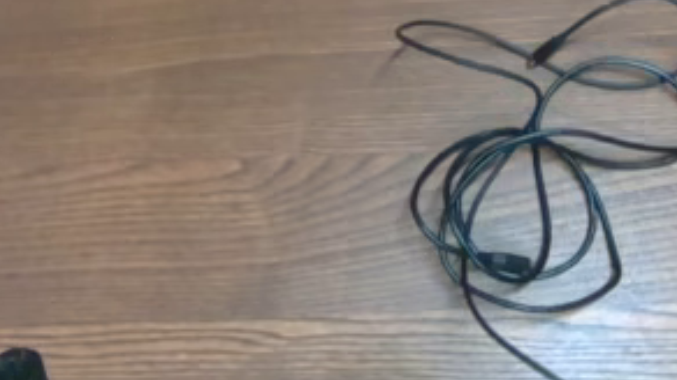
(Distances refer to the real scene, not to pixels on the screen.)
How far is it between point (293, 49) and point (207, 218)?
15.2 cm

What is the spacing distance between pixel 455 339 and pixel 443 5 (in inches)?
10.55

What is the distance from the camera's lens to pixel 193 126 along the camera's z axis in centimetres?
61.0

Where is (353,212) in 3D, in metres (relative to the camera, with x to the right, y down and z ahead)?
(0.013, 0.016, 0.570)

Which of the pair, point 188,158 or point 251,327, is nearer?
point 251,327

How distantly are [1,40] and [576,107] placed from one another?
18.90 inches

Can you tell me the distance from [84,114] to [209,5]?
13.4 centimetres

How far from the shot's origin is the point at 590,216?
0.54m

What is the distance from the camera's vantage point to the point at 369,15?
0.62m

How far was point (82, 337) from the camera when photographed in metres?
0.57

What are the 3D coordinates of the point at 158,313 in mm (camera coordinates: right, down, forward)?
(-127, 88, 569)

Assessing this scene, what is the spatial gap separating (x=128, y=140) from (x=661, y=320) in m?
0.42

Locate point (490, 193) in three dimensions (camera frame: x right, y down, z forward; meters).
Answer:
(0.114, 0.002, 0.558)

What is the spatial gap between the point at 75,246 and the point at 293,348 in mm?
185

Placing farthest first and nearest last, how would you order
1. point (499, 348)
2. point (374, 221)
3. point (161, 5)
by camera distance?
point (161, 5), point (374, 221), point (499, 348)

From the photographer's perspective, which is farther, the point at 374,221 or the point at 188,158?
the point at 188,158

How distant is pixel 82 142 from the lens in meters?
0.62

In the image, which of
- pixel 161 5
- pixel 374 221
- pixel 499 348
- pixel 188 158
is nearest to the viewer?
pixel 499 348

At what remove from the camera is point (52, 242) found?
598mm

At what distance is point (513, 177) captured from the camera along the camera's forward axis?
559 millimetres

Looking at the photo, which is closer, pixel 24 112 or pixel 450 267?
pixel 450 267

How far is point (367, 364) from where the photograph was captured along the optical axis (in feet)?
1.76

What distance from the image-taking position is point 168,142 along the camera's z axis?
1.999 feet
